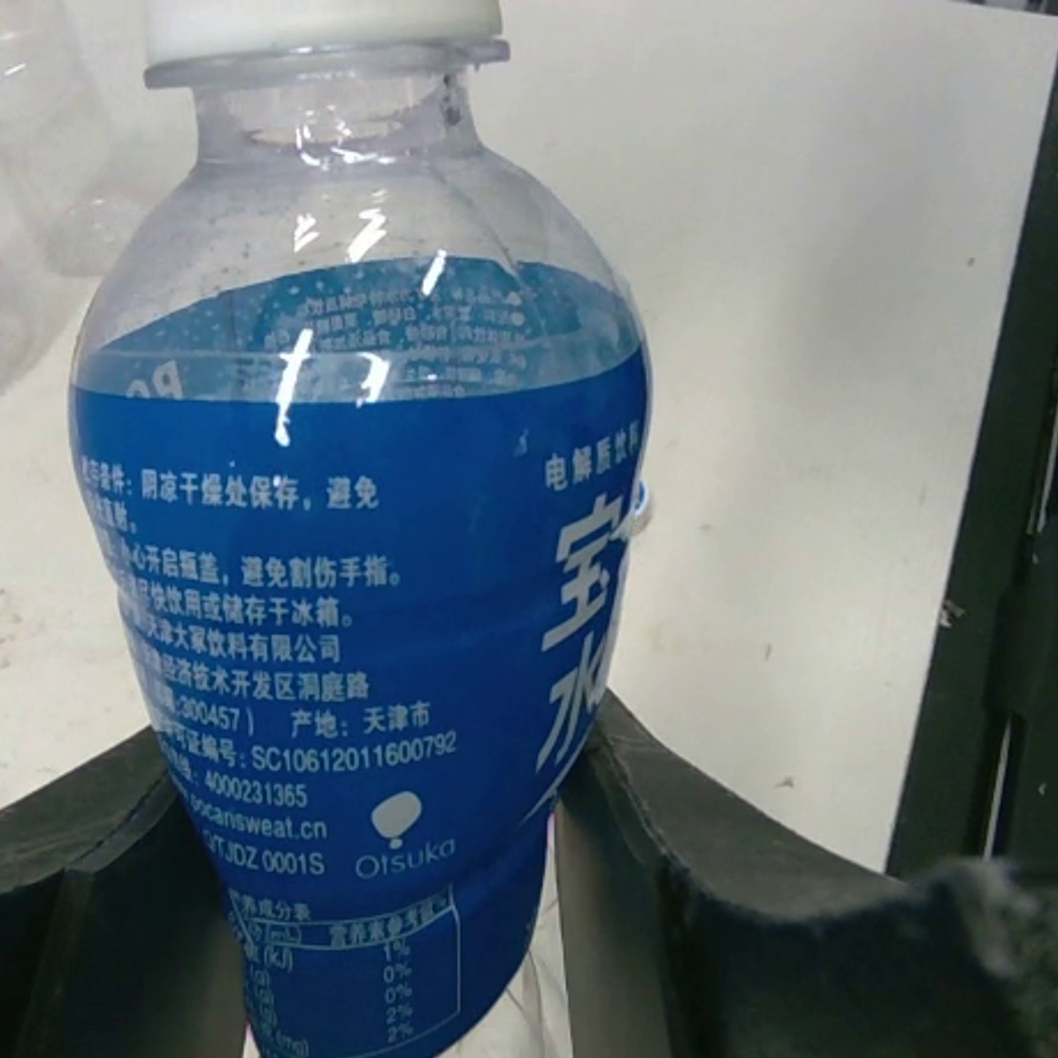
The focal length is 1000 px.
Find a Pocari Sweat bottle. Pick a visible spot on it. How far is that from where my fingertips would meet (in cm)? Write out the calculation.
Where the fingertips would meet: pixel (415, 678), depth ≈ 14.9 cm
Pocari Sweat bottle: pixel (357, 396), depth ≈ 7.3 cm
Forward = object depth - fingertip depth = 7.3 - 14.9 = -7.6 cm
Right of the fingertips ≈ -0.2 cm
Down from the fingertips ≈ -2.9 cm
Total distance = sqrt(forward^2 + right^2 + down^2) = sqrt((-7.6)^2 + (-0.2)^2 + (-2.9)^2) = 8.1 cm
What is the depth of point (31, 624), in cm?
41.2
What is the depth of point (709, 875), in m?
0.072
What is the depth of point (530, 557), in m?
0.081
